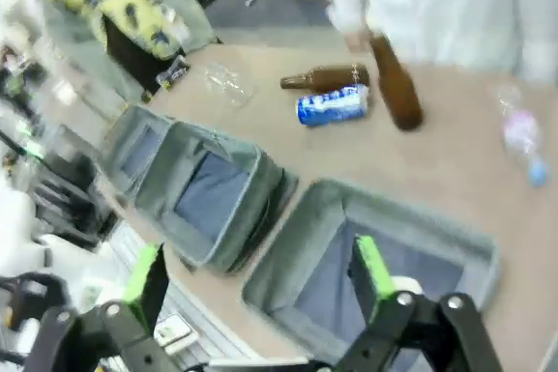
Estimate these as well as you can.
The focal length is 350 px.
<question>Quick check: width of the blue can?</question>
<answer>5.3cm.</answer>
